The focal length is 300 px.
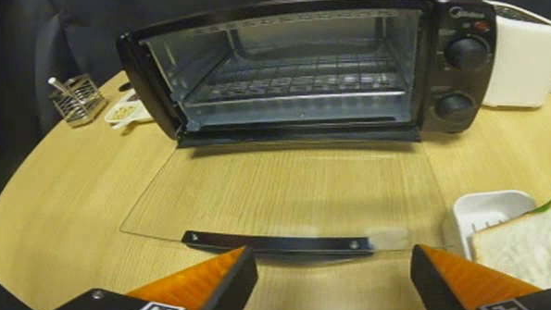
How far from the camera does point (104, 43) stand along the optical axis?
893 mm

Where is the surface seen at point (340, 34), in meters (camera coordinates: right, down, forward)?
(0.105, -0.242, 0.482)

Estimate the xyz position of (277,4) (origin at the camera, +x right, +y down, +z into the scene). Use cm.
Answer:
(-0.4, -14.5, 22.6)

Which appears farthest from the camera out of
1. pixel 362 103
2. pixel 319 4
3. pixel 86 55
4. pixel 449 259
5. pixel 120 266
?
pixel 86 55

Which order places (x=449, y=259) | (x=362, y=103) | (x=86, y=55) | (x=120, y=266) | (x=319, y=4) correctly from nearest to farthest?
(x=449, y=259) < (x=319, y=4) < (x=120, y=266) < (x=362, y=103) < (x=86, y=55)

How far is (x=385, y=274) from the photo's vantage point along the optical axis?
21.3 centimetres

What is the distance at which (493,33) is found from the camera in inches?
7.46

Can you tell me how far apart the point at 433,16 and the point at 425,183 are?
18.5cm

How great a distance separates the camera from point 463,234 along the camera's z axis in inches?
7.24

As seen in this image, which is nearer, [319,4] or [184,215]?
[319,4]

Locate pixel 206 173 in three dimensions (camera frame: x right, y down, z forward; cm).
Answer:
(-8.4, 2.5, 35.9)

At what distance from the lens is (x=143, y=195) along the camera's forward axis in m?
0.351

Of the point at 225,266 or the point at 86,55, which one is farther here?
the point at 86,55

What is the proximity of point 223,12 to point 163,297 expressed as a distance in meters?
0.249

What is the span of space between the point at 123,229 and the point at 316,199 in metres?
0.225

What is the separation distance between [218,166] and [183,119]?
0.082m

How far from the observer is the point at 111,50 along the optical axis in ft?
3.014

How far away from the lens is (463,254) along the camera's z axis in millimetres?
176

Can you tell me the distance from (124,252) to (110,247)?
25 mm

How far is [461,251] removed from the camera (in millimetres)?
181

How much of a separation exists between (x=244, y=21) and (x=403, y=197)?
0.240 meters

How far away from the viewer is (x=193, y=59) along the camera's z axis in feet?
1.251

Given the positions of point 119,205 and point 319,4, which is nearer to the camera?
point 319,4
